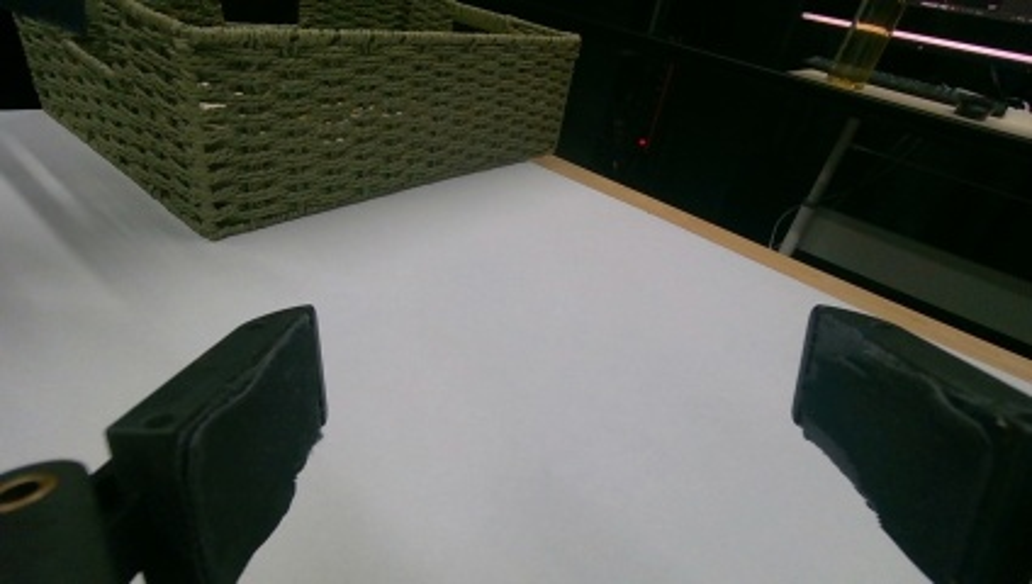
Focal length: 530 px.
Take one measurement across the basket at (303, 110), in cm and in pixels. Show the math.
Real span ~ 43.2 cm
Opposite edges: (54, 119), (561, 119)
Span in pixels = 561 - 54 = 507 px
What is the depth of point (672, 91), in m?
1.900
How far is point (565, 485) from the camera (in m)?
0.219
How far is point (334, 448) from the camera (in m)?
0.212
